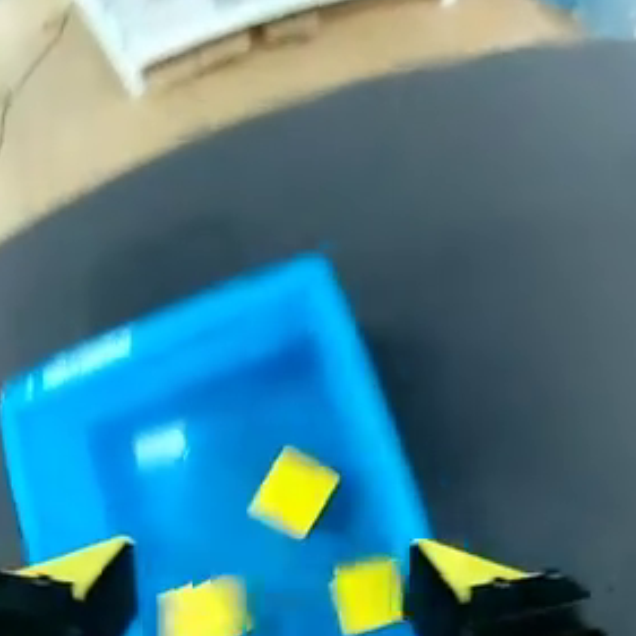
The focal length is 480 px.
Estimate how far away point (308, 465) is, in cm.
23.2
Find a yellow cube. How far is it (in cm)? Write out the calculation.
Pixel: (295, 492)
Edges: (275, 526), (314, 460)
Apparent size = sqrt((314 - 275)^2 + (526 - 460)^2) = 77 px
Physical size: about 3.9 cm
Depth = focal length * physical size / apparent size = 480 * 3.9 / 77 = 24.3 cm
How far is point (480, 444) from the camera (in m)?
0.24
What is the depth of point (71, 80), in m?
1.38
